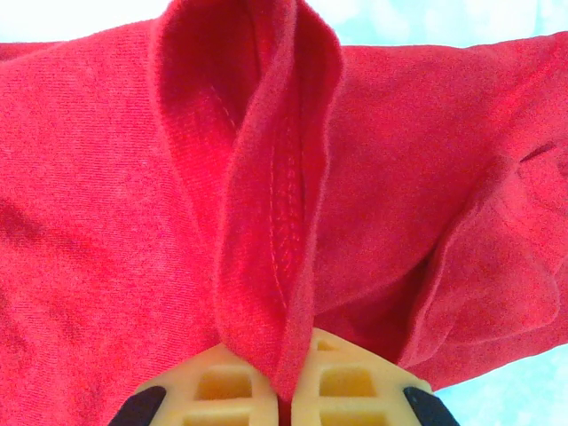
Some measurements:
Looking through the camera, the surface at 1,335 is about 115 millimeters away.
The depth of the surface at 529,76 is 175 millimeters.
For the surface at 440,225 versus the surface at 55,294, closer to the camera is the surface at 55,294.
